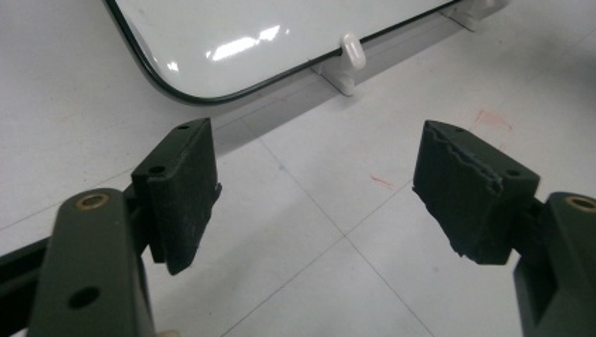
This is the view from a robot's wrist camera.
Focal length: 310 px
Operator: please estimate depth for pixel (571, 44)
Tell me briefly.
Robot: 30.8 centimeters.
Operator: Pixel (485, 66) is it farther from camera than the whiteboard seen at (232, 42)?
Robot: yep
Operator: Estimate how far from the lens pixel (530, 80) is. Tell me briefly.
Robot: Roughly 26.0 centimeters from the viewpoint.
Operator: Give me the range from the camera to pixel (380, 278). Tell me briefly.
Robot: Close to 14.3 centimeters.
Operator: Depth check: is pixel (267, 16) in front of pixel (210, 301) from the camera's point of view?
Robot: nope
